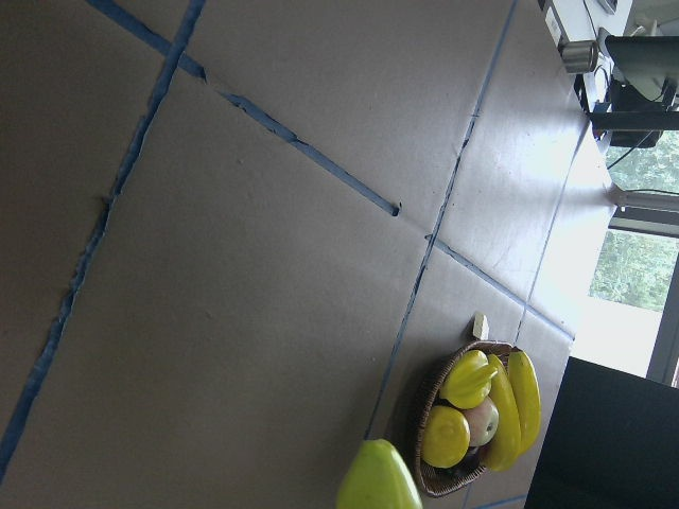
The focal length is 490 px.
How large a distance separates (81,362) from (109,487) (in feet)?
0.341

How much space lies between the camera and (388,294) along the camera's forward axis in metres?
0.581

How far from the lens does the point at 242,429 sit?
1.462ft

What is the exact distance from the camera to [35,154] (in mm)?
283

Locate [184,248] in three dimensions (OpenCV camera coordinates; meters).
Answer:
(-0.116, -0.006, 0.366)

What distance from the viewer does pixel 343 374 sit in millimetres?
544

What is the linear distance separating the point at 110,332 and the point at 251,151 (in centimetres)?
17.2

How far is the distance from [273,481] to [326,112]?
361mm

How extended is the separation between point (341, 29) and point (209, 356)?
0.308 meters

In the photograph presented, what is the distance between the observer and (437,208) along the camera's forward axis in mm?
626

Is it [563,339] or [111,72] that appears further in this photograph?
[563,339]

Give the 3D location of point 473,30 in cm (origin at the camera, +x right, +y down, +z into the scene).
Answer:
(16.5, -28.1, 60.8)

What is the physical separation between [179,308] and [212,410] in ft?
0.334

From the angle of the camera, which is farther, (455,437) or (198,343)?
(455,437)

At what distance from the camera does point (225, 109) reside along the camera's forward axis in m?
0.370

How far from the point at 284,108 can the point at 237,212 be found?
97 mm

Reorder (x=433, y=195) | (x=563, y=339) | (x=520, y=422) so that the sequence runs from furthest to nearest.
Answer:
(x=563, y=339), (x=520, y=422), (x=433, y=195)

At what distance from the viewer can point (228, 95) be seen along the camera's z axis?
37.0 cm

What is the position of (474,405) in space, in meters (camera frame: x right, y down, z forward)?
(0.180, 0.198, 0.658)

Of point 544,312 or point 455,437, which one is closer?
point 455,437

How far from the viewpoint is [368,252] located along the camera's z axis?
53.6cm

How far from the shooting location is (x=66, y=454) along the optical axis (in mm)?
330

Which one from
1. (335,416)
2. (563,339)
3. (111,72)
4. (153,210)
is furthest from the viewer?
(563,339)
